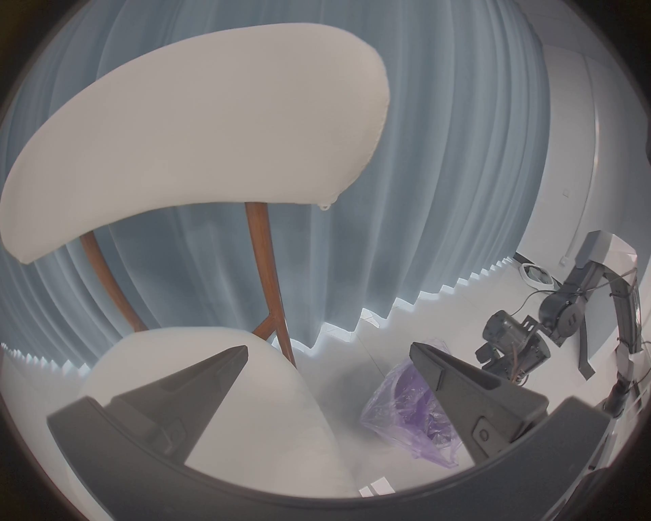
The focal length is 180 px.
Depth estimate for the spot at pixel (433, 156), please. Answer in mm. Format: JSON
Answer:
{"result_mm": 434}
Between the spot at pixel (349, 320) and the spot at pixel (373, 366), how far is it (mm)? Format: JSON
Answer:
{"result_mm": 213}
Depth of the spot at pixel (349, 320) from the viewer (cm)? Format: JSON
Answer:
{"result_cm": 72.2}
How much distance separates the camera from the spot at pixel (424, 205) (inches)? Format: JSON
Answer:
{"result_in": 21.6}
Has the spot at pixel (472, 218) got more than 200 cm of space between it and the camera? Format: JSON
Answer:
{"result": false}
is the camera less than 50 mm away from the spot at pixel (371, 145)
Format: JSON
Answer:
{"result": false}
